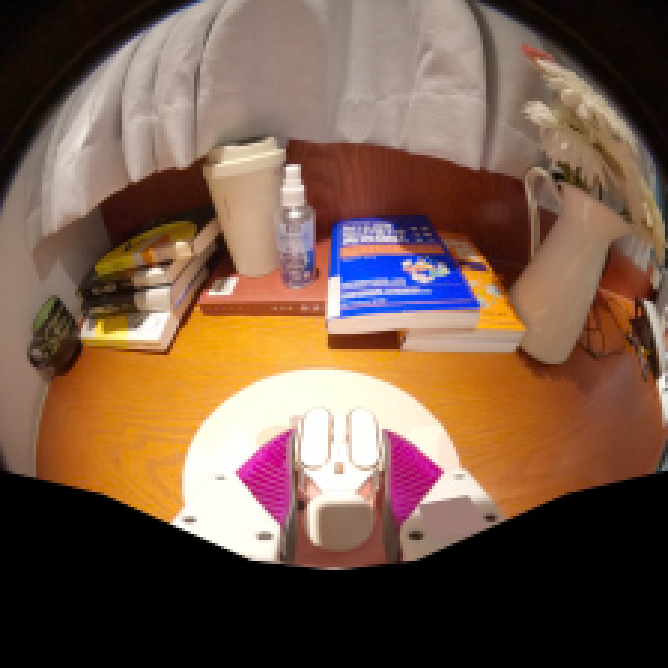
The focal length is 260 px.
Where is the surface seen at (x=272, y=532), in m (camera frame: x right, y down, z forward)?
(-0.020, 0.064, 0.063)

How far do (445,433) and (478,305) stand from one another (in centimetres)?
12.3

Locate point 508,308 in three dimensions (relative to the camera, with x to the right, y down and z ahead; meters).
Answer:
(0.204, -0.029, 0.255)

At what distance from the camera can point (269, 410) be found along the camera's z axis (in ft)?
0.71

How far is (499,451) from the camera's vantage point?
0.609 feet

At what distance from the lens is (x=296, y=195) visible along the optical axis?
217mm

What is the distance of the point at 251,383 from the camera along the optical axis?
0.24m

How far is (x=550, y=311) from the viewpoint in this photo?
0.702ft

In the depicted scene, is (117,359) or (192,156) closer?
(192,156)

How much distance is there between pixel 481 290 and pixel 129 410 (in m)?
0.42

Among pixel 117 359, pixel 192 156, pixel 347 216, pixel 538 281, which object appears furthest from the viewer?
pixel 347 216

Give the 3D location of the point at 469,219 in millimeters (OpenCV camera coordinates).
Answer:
(219, -185, 353)

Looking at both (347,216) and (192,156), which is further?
(347,216)

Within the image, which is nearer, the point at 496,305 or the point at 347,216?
the point at 496,305

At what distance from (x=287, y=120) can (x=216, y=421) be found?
1.029 feet

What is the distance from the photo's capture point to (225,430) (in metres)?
0.20

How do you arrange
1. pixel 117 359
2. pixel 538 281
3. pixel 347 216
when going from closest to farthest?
pixel 538 281, pixel 117 359, pixel 347 216

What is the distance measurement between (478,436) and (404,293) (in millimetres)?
153

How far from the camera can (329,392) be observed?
0.23 meters

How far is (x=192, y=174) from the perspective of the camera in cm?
29.5

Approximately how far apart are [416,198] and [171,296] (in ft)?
1.17

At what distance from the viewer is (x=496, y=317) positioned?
245 millimetres

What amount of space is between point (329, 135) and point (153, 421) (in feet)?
1.21
